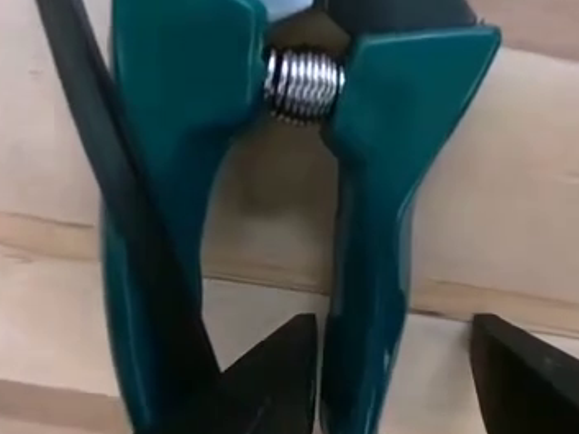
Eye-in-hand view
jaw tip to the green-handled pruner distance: 64 mm.
